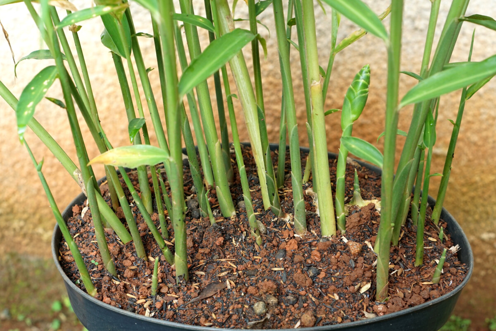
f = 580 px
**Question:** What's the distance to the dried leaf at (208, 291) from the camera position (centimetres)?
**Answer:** 53.1 centimetres

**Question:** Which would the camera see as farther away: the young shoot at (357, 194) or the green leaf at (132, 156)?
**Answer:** the young shoot

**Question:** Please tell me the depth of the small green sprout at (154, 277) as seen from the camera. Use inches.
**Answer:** 20.5 inches

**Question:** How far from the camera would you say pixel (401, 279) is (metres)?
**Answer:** 0.538 metres

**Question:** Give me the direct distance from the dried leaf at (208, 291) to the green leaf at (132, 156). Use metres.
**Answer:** 0.162 metres

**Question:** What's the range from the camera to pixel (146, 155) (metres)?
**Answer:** 0.439 metres

